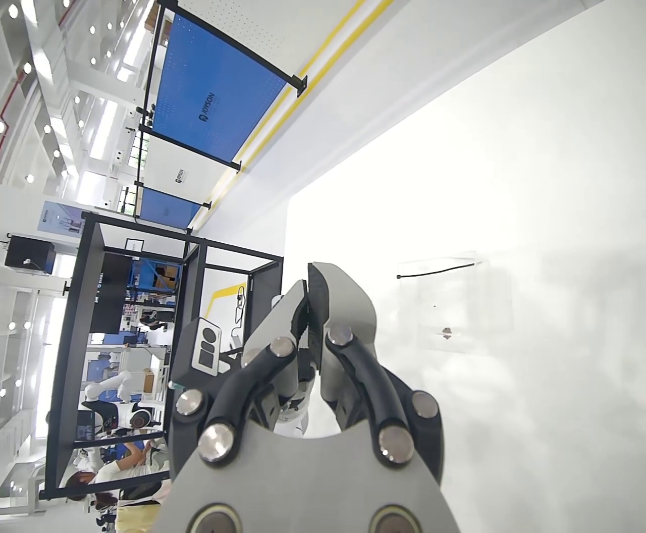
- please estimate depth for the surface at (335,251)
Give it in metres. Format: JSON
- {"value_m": 0.504}
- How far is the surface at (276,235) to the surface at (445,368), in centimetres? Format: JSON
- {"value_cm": 192.4}
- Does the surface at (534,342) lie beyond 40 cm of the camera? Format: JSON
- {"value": false}
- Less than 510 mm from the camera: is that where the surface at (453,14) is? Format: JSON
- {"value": false}
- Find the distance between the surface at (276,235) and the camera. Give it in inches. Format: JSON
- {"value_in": 83.5}
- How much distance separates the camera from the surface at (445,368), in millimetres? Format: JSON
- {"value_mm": 296}
